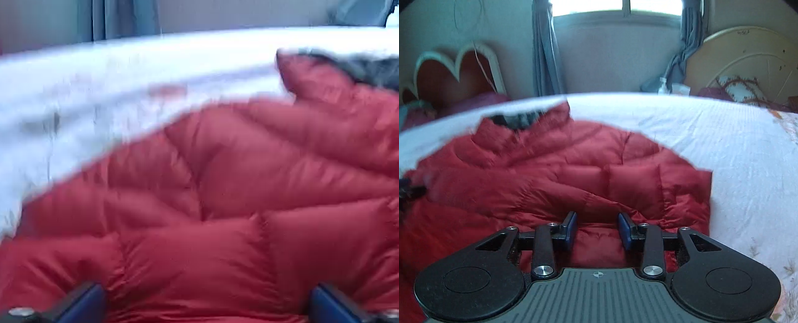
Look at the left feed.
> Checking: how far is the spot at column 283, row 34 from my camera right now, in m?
The camera is 0.399m from the spot at column 283, row 34.
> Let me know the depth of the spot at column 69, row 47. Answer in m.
About 1.197m.
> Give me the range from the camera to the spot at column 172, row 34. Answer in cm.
123.8cm or so.
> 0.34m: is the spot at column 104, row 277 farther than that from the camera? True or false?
false
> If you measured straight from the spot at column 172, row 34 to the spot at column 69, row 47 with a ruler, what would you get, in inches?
approx 11.2in
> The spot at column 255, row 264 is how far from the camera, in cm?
About 15.4cm.
